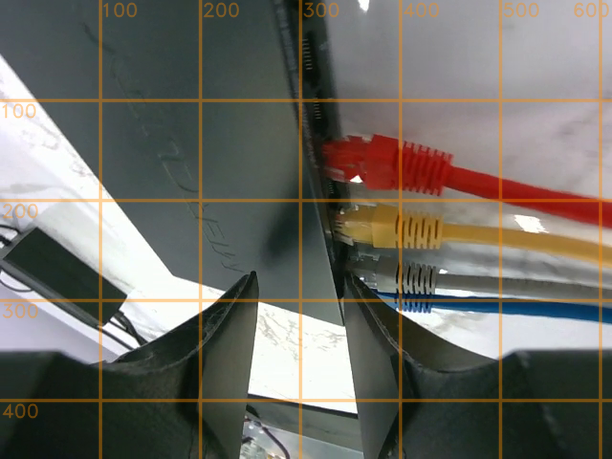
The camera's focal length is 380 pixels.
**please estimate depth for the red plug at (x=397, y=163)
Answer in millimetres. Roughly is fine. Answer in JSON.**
{"answer_mm": 101}

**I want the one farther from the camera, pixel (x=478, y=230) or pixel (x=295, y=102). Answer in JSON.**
{"answer": "pixel (x=478, y=230)"}

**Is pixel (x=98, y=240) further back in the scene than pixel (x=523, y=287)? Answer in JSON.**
{"answer": true}

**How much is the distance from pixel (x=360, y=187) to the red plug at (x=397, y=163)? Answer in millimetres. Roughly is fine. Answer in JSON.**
{"answer_mm": 31}

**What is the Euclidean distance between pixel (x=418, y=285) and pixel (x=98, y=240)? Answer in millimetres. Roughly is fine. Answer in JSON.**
{"answer_mm": 250}

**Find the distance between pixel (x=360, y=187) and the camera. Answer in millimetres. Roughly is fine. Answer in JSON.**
{"answer_mm": 132}

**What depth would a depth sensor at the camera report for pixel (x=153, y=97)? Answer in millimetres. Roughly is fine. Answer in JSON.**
{"answer_mm": 102}

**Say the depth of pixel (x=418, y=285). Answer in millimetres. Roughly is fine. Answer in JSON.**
{"answer_mm": 143}

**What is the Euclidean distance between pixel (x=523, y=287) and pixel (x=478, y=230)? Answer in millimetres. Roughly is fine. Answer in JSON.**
{"answer_mm": 33}

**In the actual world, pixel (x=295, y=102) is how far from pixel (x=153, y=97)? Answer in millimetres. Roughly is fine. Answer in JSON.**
{"answer_mm": 42}

